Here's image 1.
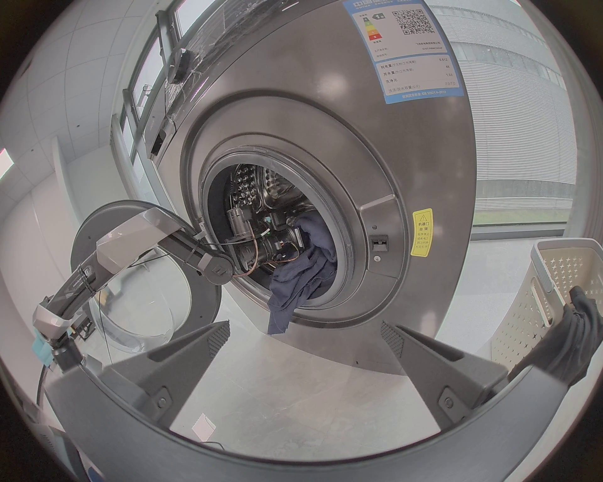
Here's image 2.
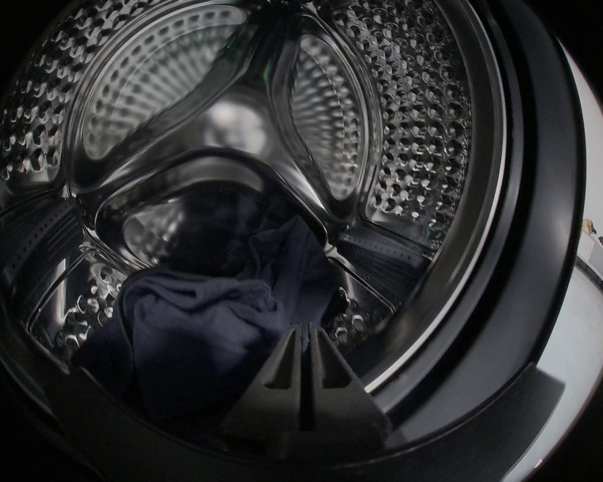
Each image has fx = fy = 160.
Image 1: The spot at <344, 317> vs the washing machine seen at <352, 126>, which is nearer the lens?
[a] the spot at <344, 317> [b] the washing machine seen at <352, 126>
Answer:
b
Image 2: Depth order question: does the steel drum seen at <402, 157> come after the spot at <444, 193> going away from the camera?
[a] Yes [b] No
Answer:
a
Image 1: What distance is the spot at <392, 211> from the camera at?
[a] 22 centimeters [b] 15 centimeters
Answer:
b
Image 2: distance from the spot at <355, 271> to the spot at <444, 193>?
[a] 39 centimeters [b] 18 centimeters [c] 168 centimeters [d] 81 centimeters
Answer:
b
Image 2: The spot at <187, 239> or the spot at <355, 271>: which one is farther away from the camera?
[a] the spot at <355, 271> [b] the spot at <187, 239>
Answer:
a
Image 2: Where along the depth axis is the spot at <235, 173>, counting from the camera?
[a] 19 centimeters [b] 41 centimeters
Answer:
a
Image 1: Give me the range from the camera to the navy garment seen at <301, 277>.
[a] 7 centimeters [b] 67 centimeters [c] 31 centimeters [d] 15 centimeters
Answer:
c
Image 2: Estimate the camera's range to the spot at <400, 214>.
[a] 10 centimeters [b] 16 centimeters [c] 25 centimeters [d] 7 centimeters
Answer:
c
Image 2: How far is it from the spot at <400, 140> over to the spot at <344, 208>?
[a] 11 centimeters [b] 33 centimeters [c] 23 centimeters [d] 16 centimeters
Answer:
d
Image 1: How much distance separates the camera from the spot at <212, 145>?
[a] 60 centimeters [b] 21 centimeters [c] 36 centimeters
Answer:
b
